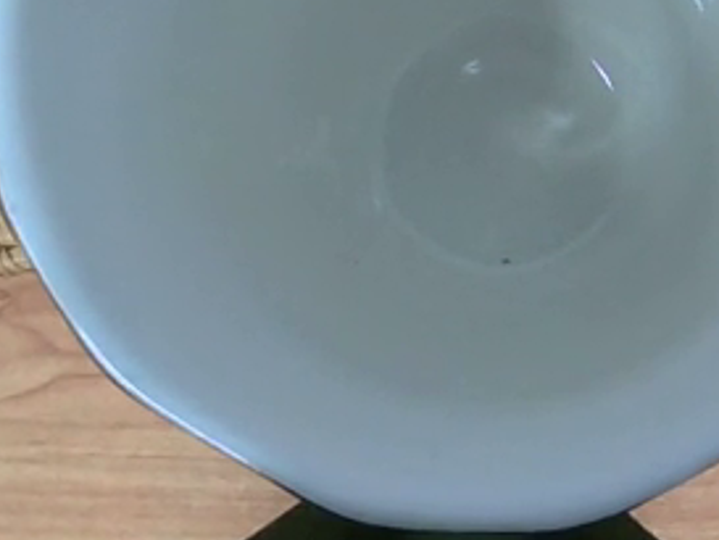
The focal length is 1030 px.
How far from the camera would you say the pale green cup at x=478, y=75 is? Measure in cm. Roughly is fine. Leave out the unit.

12

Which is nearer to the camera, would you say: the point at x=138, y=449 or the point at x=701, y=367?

point at x=701, y=367

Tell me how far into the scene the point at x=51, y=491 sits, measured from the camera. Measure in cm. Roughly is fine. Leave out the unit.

23

